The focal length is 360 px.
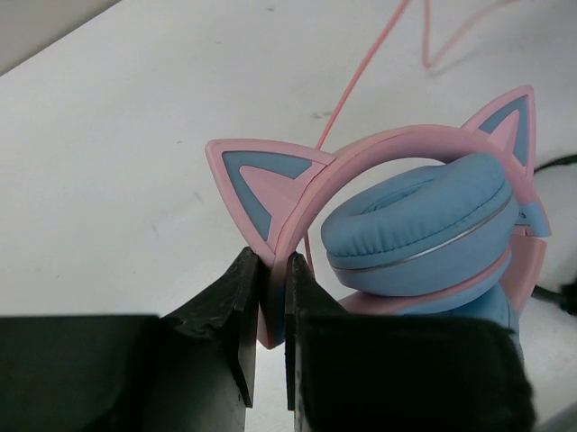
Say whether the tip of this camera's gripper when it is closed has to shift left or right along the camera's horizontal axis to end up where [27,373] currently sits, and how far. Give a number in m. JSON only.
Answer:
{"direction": "left", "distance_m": 0.017}

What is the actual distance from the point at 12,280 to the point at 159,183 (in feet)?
0.702

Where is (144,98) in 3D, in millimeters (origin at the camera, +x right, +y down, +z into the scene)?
(-185, -156, 452)

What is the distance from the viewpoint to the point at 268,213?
0.133 m

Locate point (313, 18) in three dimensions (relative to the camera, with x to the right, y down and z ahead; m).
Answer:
(0.031, -0.255, 0.446)

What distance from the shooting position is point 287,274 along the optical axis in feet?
0.424

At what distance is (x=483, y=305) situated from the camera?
0.491 ft

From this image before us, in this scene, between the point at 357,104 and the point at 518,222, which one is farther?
the point at 357,104

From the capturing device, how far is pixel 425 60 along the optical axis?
417 millimetres

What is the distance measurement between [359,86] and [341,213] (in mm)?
316

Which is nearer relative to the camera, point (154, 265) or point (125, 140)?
point (154, 265)

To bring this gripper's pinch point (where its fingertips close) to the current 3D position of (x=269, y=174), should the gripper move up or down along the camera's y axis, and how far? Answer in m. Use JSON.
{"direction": "up", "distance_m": 0.034}

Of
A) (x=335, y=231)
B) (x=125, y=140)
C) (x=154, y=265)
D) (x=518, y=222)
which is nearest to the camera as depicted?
(x=335, y=231)

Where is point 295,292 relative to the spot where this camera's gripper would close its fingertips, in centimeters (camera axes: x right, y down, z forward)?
(0.8, 0.3, -5.3)

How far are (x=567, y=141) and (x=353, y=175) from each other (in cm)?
36.9

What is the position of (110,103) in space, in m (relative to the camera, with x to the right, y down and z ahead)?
(-0.232, -0.150, 0.457)

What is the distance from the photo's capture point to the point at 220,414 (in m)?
0.073

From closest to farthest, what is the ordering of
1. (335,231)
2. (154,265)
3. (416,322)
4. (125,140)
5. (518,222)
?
(416,322) → (335,231) → (518,222) → (154,265) → (125,140)

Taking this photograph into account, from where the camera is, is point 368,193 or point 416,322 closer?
point 416,322

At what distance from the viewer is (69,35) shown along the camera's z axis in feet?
1.587

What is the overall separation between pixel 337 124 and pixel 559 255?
0.270 metres

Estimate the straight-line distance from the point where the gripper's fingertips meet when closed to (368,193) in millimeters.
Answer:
50

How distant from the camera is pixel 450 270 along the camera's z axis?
13.8cm

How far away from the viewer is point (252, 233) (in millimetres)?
131

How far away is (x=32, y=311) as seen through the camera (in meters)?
0.413

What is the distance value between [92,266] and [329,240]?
365 millimetres

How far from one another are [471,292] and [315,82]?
0.349m
